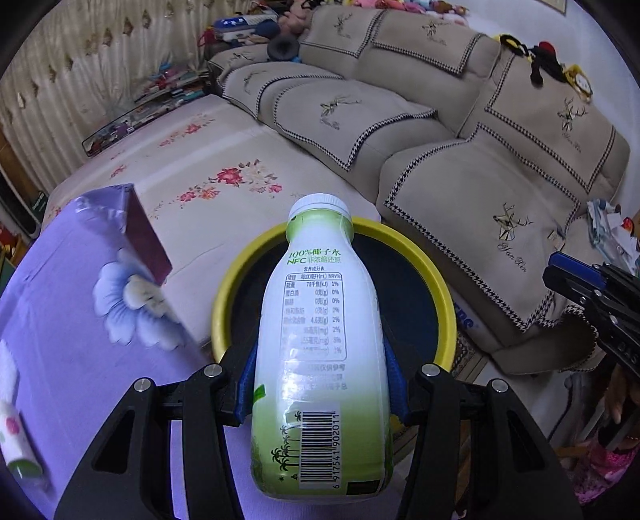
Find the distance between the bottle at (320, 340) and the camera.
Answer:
roughly 7.9 cm
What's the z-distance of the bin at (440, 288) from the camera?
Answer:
roughly 22.6 cm
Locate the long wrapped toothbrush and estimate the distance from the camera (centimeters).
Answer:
long wrapped toothbrush not visible
